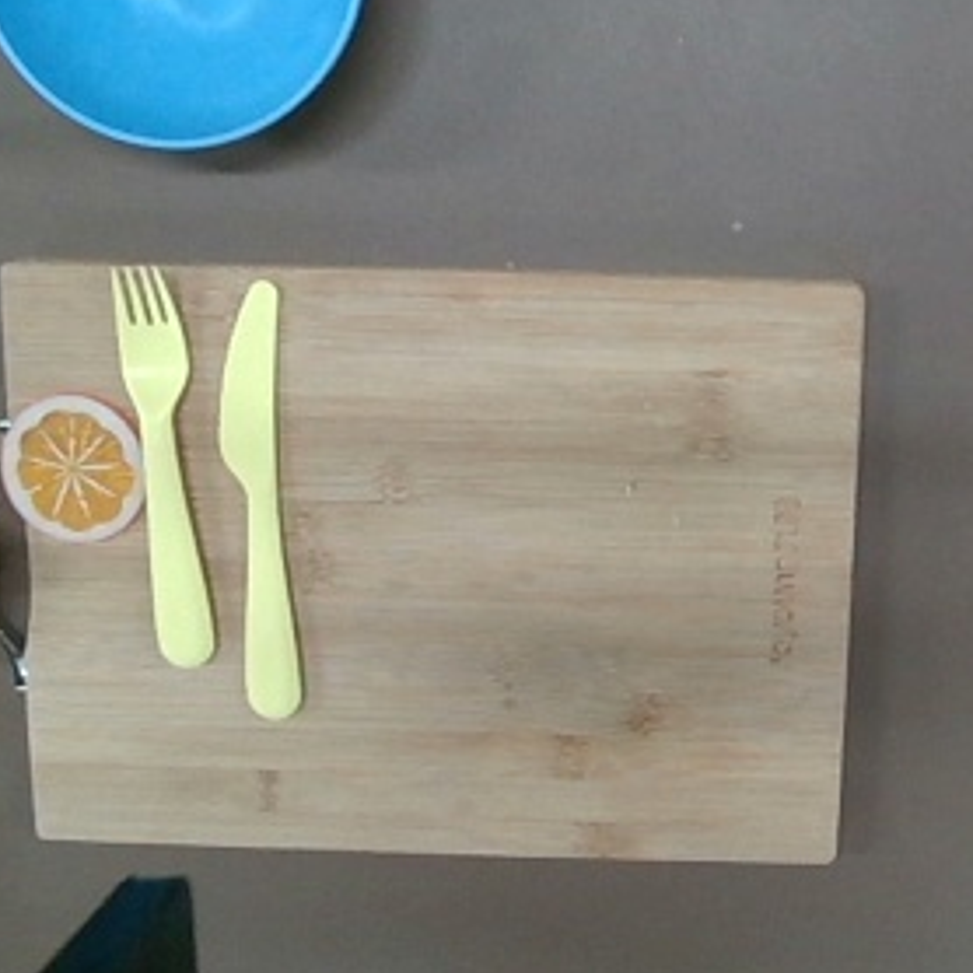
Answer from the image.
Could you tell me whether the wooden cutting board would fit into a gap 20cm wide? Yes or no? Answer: no
